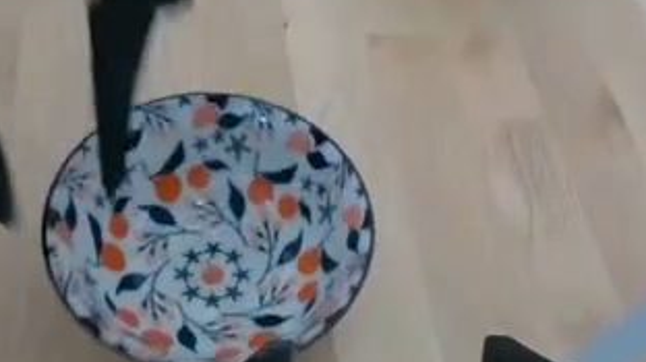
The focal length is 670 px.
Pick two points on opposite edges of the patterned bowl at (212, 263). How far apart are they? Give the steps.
Real span ≈ 12.3 cm
Edges: (49, 276), (363, 183)
Apparent span = √((363 − 49)² + (276 − 183)²) = 327 px
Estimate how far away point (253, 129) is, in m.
0.28
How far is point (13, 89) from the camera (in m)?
0.33
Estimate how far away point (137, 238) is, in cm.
28.2
